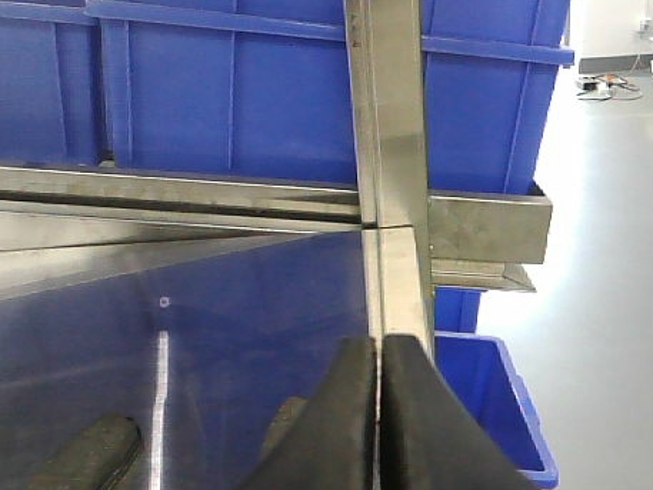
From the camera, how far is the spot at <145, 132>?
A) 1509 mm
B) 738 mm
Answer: B
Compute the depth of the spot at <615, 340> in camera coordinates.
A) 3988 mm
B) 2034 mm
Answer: B
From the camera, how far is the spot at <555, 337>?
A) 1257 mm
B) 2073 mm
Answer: B
